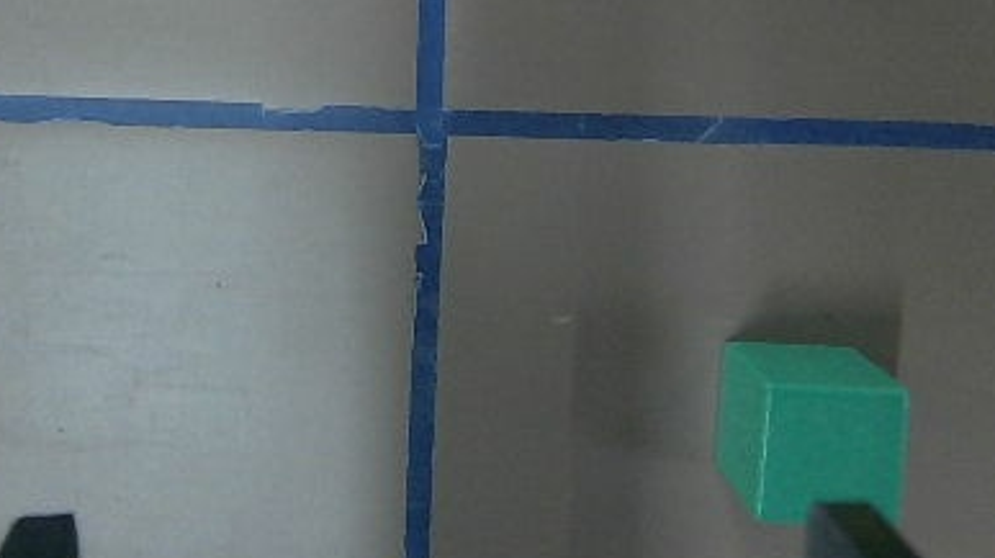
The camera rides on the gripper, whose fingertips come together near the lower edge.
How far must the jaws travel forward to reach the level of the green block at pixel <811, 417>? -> 9.3 in
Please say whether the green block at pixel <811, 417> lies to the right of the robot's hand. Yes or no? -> yes
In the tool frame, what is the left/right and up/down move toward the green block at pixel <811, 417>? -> 5.7 in to the right, then 2.9 in down
